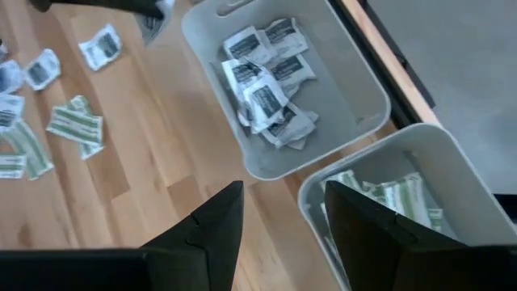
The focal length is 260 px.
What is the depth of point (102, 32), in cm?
37.0
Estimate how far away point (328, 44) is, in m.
0.286
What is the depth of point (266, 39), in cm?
32.3
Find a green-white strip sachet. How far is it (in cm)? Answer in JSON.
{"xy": [76, 126], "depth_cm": 34.6}
